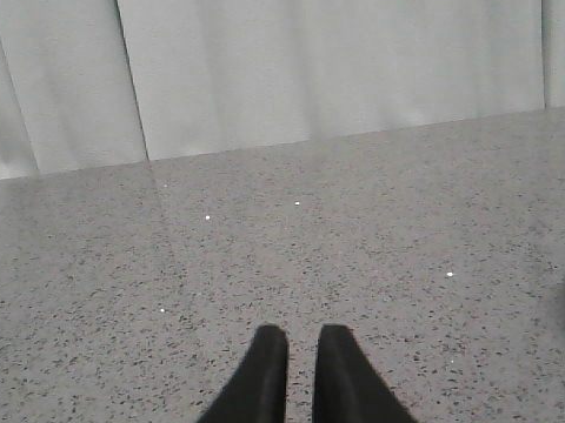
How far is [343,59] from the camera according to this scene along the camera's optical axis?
24.61 inches

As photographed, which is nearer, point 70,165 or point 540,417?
point 540,417

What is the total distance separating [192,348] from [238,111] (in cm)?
37.2

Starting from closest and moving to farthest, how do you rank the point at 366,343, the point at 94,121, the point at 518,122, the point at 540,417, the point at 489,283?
the point at 540,417
the point at 366,343
the point at 489,283
the point at 518,122
the point at 94,121

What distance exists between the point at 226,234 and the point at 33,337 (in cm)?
14.6

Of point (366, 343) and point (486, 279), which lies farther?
point (486, 279)

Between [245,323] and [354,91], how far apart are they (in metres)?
0.389

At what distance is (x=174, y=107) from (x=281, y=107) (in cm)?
11.4

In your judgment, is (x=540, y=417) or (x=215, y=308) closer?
(x=540, y=417)

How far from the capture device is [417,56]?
0.610 m

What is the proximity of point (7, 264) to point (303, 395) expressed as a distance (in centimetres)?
28.1

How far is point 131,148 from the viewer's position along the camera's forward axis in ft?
2.106

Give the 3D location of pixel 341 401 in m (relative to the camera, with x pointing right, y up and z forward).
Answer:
(0.009, -0.027, 0.084)

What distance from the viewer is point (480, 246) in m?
0.353

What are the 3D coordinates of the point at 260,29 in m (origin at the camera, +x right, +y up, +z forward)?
(-0.022, 0.187, 0.595)

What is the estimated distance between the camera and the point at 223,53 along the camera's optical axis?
59.9 centimetres

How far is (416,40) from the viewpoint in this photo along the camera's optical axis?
60.4cm

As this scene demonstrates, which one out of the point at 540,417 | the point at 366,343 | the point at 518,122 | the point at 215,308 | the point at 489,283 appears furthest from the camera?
the point at 518,122

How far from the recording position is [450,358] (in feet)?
0.852

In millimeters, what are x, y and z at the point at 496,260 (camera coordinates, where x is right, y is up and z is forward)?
(124, -28, 334)

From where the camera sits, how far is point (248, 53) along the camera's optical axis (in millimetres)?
603

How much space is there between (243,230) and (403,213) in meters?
0.118

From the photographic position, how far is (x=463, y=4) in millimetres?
590
